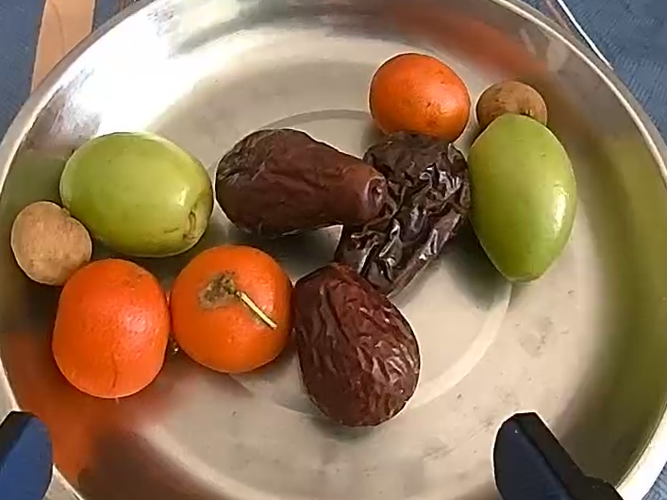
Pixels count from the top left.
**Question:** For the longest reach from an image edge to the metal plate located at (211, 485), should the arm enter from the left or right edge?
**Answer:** right

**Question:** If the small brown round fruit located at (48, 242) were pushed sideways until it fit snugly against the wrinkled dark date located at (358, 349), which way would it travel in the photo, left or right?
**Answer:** right

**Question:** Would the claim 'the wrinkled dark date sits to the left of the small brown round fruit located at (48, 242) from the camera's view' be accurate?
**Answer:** no

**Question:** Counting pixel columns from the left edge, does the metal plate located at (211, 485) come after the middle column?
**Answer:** no

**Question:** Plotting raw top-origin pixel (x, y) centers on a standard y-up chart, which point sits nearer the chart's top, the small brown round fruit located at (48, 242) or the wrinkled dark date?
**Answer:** the wrinkled dark date

